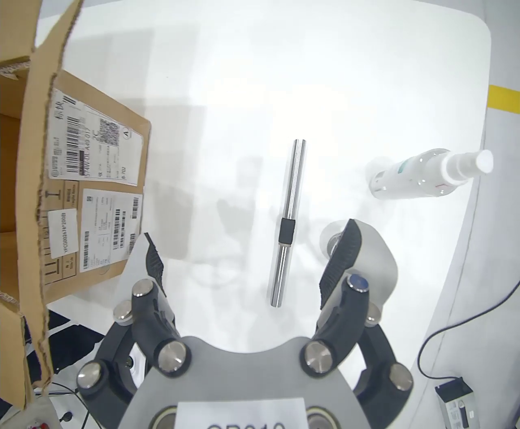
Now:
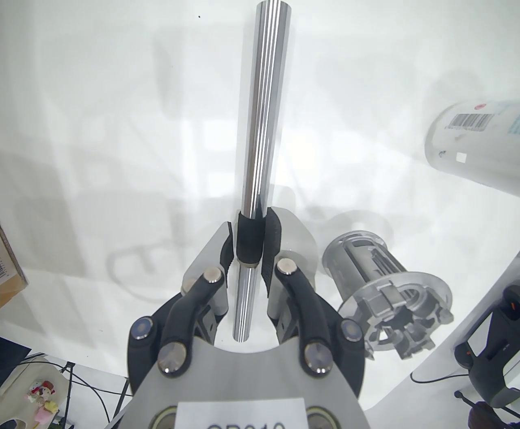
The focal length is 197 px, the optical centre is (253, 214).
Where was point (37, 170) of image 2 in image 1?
[183, 194]
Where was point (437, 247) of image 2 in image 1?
[393, 244]
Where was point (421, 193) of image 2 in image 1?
[373, 211]
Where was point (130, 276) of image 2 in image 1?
[212, 259]
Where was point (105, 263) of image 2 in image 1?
[200, 250]
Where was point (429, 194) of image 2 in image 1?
[378, 212]
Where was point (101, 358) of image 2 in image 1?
hidden
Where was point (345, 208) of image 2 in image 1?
[335, 219]
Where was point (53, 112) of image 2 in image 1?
[202, 169]
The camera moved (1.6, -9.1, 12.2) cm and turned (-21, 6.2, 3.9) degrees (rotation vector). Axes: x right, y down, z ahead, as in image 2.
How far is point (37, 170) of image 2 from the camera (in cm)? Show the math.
In image 1: (183, 194)
Lens distortion: too large to triangulate
Depth ≈ 13.5 cm
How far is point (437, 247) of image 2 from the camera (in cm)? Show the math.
In image 1: (393, 244)
Lens distortion: too large to triangulate
Depth ≈ 13.7 cm
